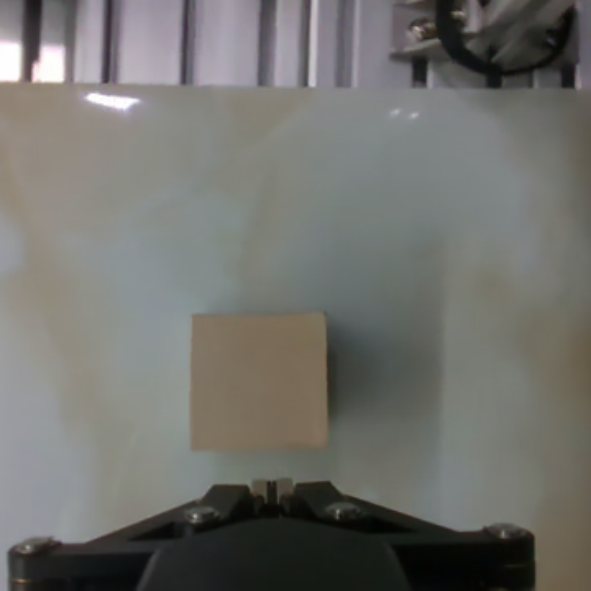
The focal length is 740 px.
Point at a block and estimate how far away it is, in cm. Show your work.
Pixel: (260, 353)
Edge pixels: (191, 382), (327, 382)
Size in the image = 327 - 191 = 136 px
Actual size ~ 5.8 cm
Depth = focal length * actual size / size in the image = 740 * 5.8 / 136 = 31.6 cm
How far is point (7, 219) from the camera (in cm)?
37.1
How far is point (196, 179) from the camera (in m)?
0.379
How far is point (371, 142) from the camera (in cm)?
38.8
